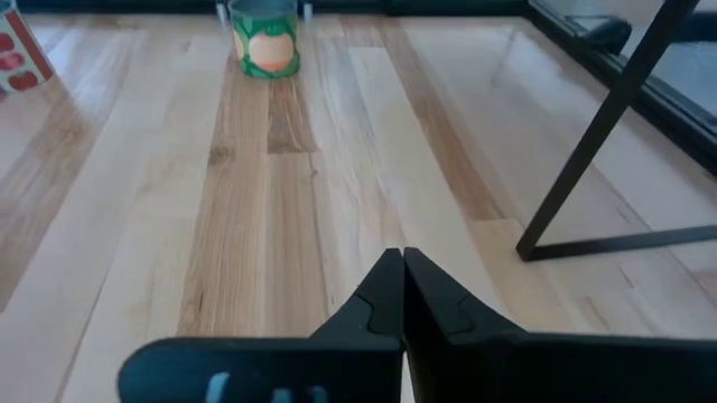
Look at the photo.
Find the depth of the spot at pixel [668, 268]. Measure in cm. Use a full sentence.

Looking through the camera, the spot at pixel [668, 268] is about 23 cm away.

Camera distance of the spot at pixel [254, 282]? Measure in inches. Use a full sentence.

From the lens, the spot at pixel [254, 282] is about 8 in away.

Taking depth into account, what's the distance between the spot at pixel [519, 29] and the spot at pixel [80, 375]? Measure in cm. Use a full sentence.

The straight-line distance between the spot at pixel [519, 29] and the spot at pixel [80, 375] is 57 cm.

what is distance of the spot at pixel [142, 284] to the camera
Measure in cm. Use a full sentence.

The spot at pixel [142, 284] lies at roughly 20 cm from the camera.

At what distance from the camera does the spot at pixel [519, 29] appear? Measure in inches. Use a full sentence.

From the lens, the spot at pixel [519, 29] is about 19 in away.

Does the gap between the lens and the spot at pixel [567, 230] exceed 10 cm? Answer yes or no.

Yes

